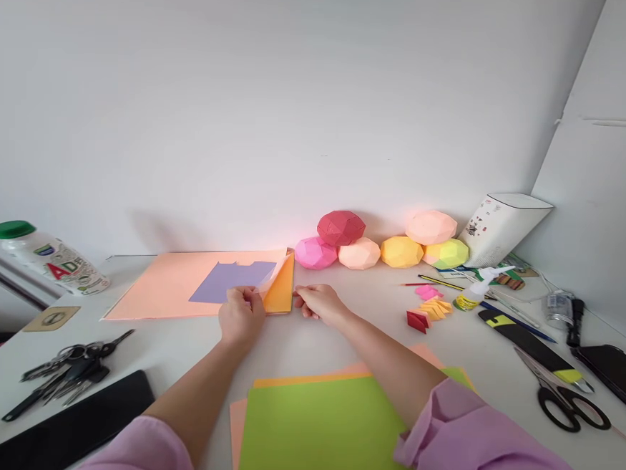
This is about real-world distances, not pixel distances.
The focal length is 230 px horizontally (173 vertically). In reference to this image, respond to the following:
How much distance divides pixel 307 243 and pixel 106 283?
1.397 ft

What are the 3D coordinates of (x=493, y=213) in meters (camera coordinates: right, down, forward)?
(0.353, -0.056, 0.443)

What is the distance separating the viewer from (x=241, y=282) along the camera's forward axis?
48.5cm

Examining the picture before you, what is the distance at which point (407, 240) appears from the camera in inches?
19.30

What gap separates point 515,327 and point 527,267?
244 mm

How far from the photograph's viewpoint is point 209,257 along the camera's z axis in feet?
1.758

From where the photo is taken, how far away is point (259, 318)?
346 millimetres

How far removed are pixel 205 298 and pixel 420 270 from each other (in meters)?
0.462

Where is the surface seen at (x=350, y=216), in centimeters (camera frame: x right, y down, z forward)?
(7.0, -4.6, 42.9)

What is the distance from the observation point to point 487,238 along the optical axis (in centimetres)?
46.2

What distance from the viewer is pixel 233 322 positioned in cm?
33.0

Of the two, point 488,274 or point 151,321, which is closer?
point 488,274

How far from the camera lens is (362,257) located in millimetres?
468

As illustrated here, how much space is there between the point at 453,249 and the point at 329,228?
0.889 ft

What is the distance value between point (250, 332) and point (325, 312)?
0.382ft

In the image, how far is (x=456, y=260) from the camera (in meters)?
0.476

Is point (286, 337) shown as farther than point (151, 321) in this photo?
No

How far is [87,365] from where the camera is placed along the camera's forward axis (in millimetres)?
316

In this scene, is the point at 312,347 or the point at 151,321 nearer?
the point at 312,347

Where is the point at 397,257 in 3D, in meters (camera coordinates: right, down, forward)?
(0.181, 0.063, 0.483)

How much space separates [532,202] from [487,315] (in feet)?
0.947
